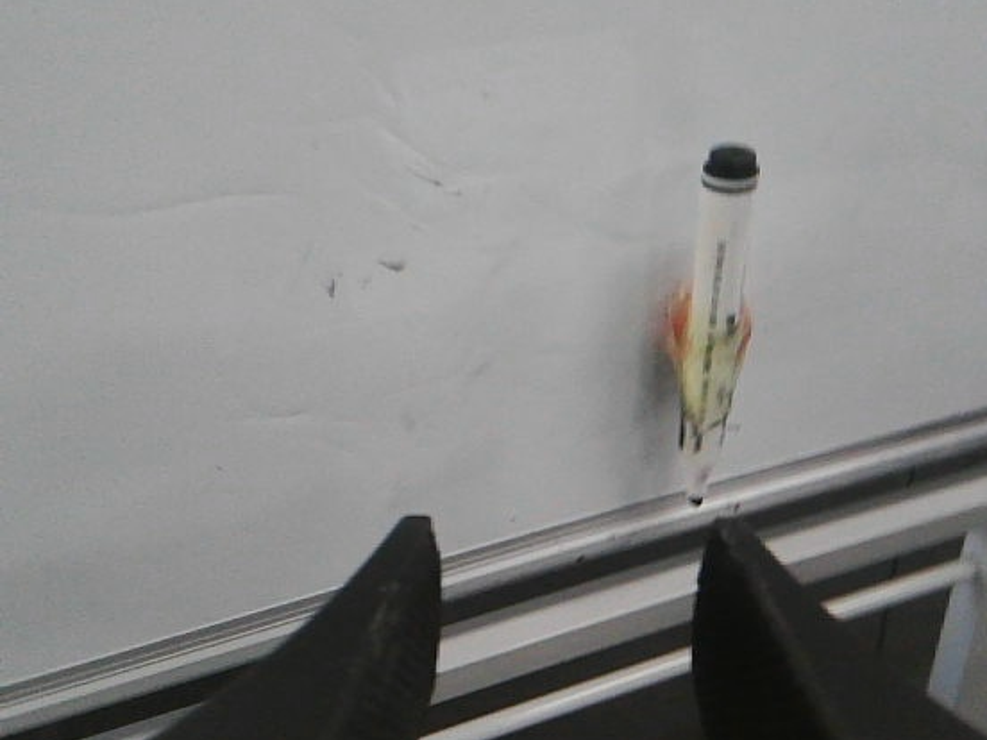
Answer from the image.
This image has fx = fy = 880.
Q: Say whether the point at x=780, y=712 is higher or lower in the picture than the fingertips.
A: Lower.
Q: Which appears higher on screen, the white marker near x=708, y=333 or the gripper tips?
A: The white marker near x=708, y=333.
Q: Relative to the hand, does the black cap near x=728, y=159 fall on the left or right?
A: right
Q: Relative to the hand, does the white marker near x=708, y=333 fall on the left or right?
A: right
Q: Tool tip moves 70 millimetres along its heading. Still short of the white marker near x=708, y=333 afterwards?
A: Yep.
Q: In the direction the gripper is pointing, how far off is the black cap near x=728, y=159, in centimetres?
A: 13.6
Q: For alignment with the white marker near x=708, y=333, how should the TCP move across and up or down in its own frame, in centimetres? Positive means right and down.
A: (4.3, 2.1)
